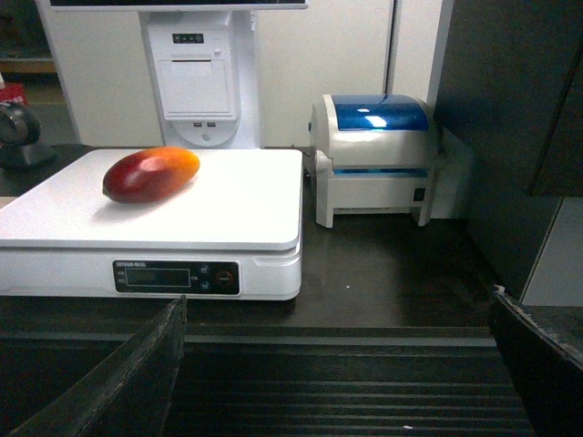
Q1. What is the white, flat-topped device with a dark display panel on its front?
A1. A weighing scale.

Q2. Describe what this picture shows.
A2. A red and orange mango rests on a white scale on a dark surface, with white equipment behind it, including one piece with a shiny blue cover, and dark gripper fingers at the lower edges.

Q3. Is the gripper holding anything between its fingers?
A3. No, it's empty.

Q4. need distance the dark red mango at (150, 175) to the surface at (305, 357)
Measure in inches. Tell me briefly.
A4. Close to 10.2 inches.

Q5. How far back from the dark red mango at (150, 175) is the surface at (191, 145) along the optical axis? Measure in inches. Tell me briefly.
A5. Approximately 10.6 inches.

